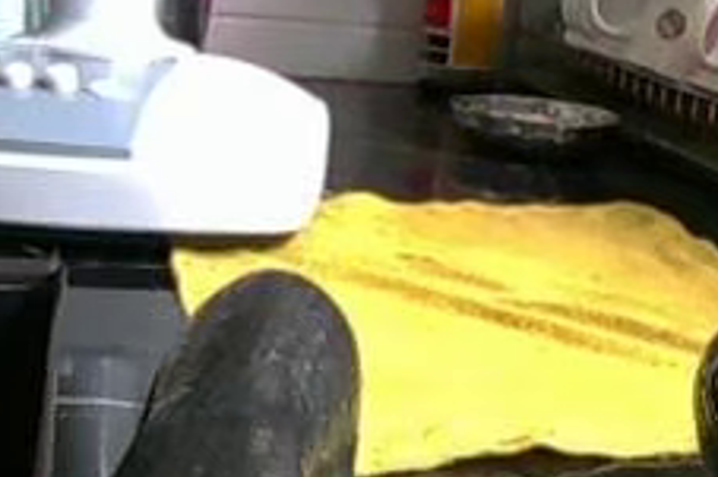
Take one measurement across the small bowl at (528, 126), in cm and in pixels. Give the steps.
Real size ≈ 9.3 cm
Opposite edges: (460, 126), (615, 126)
Size in the image = 615 − 460 = 155 px
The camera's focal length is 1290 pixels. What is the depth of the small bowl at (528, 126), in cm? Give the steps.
Distance = focal length × real size ÷ size in the image = 1290 × 9.3 ÷ 155 = 77.4 cm
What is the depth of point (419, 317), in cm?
46.8
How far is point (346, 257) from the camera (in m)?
0.523
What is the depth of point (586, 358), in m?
0.440
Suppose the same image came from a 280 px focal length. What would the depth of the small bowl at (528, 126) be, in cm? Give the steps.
Distance = focal length × real size ÷ size in the image = 280 × 9.3 ÷ 155 = 16.8 cm
